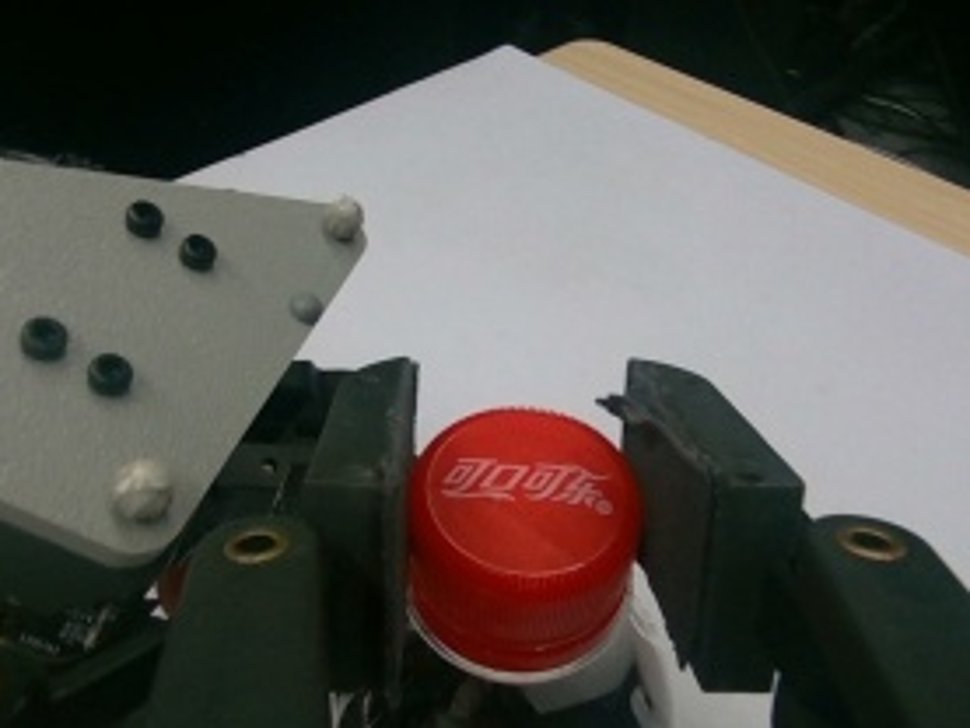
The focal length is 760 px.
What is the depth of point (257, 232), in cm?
8.0
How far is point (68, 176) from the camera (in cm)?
7.0
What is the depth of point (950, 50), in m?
1.65
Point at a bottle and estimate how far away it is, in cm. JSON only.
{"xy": [523, 712], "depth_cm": 11.3}
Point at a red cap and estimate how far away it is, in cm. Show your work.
Location: (523, 495)
Edges: (525, 411), (525, 670)
Apparent size = 670 − 411 = 259 px
Actual size ≈ 3.8 cm
Depth = focal length × actual size ÷ apparent size = 760 × 3.8 ÷ 259 = 11.2 cm
